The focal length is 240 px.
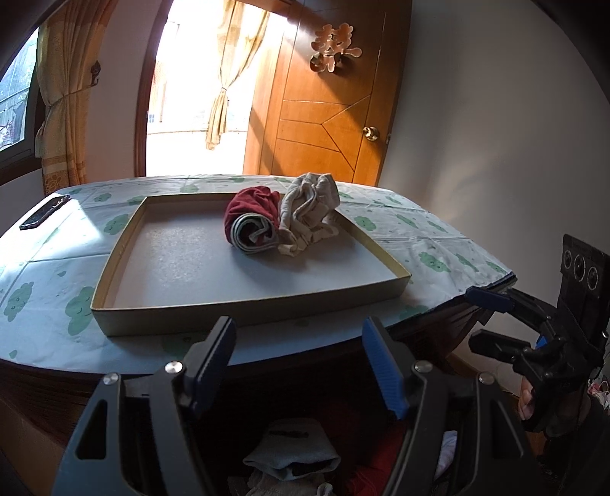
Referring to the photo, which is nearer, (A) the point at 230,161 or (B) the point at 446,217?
(B) the point at 446,217

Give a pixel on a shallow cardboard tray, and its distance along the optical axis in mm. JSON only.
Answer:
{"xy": [126, 244], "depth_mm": 205}

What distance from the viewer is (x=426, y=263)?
321 mm

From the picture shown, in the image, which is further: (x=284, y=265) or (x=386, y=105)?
(x=386, y=105)

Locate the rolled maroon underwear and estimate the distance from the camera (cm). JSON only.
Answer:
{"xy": [250, 219], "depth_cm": 23.3}

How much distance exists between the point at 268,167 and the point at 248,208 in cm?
119.6

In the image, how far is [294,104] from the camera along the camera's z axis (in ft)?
3.425

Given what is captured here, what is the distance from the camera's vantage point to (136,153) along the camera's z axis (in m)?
0.805

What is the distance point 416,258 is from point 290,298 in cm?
24.8

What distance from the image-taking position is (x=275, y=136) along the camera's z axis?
121.0 centimetres

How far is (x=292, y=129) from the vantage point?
111.3 centimetres

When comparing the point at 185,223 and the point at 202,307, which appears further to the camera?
the point at 185,223

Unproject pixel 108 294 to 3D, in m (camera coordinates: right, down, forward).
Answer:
(-0.162, 0.028, 0.149)

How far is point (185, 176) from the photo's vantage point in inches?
20.13

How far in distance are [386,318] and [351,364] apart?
0.053m

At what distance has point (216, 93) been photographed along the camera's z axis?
2.008 m

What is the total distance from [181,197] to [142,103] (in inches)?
34.47

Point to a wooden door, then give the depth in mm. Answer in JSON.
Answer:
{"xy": [332, 126], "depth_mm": 958}

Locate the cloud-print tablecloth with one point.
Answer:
[42, 279]

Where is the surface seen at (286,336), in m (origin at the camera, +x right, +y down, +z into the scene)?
(-0.009, 0.057, 0.168)

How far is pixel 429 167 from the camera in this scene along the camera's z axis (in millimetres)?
824

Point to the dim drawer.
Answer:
(343, 439)

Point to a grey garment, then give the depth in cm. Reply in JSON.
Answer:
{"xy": [292, 454], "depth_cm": 14.4}
